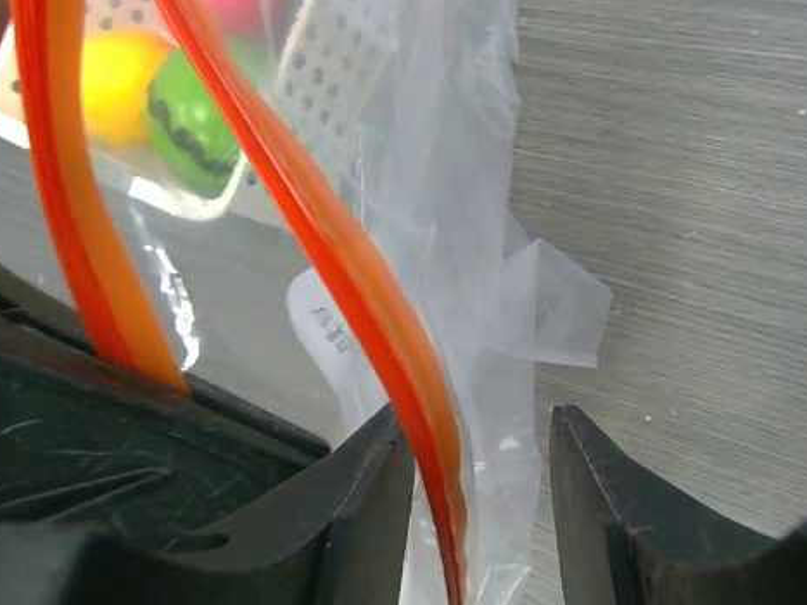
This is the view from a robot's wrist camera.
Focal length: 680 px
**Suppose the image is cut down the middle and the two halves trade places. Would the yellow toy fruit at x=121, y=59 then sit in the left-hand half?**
no

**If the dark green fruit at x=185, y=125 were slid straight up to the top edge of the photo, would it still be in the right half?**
no

